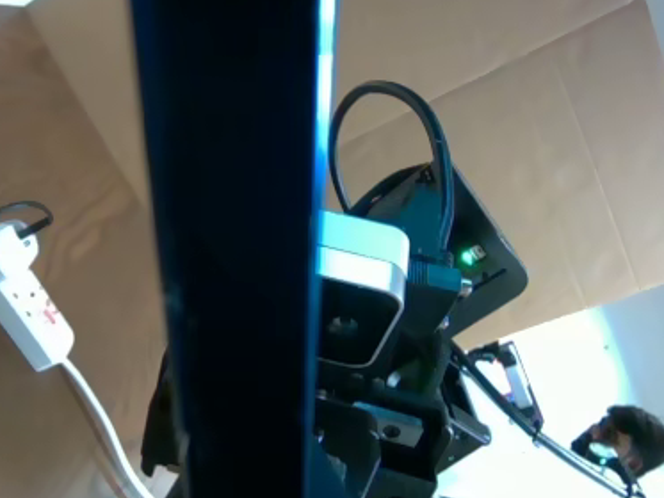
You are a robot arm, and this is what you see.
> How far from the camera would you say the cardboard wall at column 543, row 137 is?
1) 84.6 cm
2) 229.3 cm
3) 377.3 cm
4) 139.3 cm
1) 84.6 cm
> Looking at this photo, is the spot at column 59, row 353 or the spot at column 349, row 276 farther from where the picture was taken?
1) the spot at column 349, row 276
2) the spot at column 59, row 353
2) the spot at column 59, row 353
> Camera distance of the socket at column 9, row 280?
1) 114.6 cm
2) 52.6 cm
2) 52.6 cm
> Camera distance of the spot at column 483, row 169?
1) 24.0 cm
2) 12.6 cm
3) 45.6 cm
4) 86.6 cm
4) 86.6 cm
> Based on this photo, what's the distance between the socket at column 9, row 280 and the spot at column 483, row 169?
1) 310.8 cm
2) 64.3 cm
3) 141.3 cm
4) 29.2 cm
2) 64.3 cm
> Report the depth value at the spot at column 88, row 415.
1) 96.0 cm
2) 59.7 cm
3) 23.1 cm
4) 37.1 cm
2) 59.7 cm
